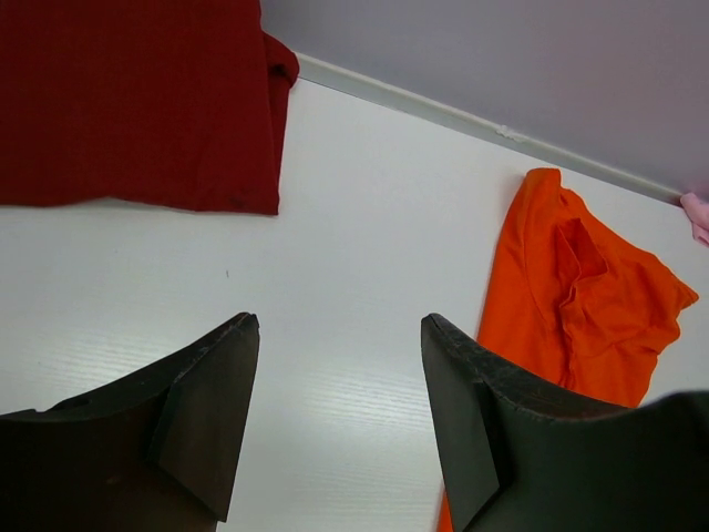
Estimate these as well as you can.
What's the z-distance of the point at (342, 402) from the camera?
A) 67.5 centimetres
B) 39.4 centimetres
B
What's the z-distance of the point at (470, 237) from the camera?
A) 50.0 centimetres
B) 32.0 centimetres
A
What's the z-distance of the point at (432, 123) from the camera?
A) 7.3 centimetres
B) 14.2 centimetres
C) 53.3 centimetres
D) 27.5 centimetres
C
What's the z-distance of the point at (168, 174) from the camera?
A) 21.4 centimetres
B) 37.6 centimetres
B
